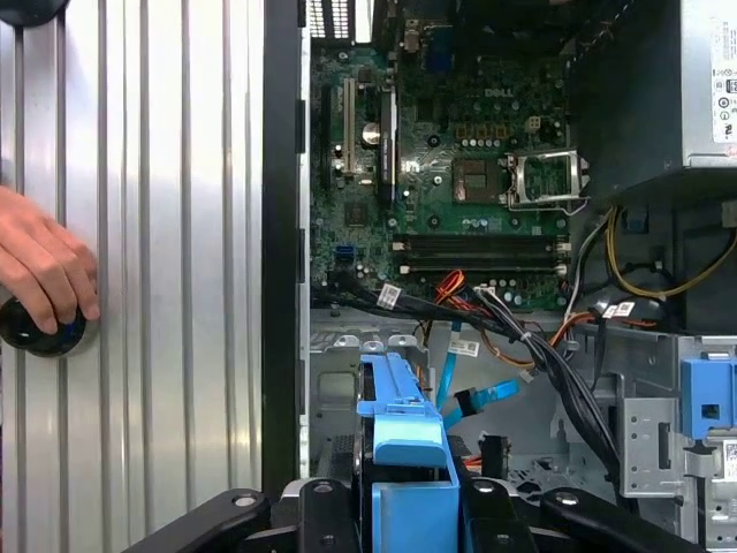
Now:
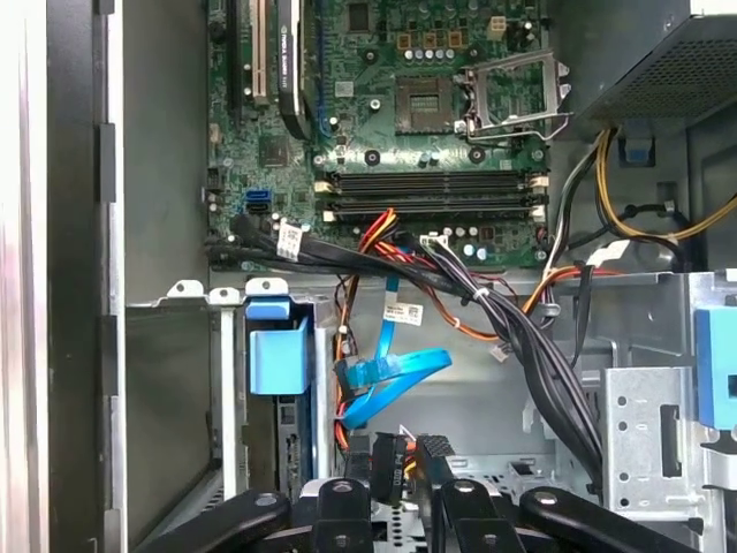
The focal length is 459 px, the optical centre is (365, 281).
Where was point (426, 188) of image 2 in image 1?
[477, 248]
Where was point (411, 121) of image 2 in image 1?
[465, 194]
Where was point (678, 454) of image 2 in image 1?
[669, 454]
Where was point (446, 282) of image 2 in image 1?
[499, 326]
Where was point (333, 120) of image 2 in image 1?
[406, 193]
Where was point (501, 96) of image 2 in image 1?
[534, 176]
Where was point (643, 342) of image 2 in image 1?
[644, 378]
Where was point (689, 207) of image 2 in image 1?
[673, 266]
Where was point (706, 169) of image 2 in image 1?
[686, 239]
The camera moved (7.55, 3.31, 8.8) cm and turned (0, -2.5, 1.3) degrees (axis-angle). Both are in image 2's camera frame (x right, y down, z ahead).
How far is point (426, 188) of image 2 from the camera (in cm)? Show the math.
In image 1: (477, 248)
Lens distortion: small
Without the rotation = (477, 248) rotated by (0, 2.5, -1.3) degrees = (498, 245)
Disparity in x = 498 - 426 = 72 px
Pixels from centre = 498 - 365 = 133 px
Depth = (focal length * move right - pixels from centre * move ahead) / disparity = (459 * 7.55 - 133 * 8.8) / 72 = (3465.45 - 1170.4) / 72 = 2295.05 / 72 = 31.9 cm
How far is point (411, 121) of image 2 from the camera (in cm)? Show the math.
In image 1: (465, 194)
Lens distortion: small
Without the rotation = (465, 194) rotated by (0, 2.5, -1.3) degrees = (484, 191)
Disparity in x = 484 - 411 = 73 px
Pixels from centre = 484 - 365 = 119 px
Depth = (focal length * move right - pixels from centre * move ahead) / disparity = (459 * 7.55 - 119 * 8.8) / 73 = (3465.45 - 1047.2) / 73 = 2418.25 / 73 = 33.1 cm
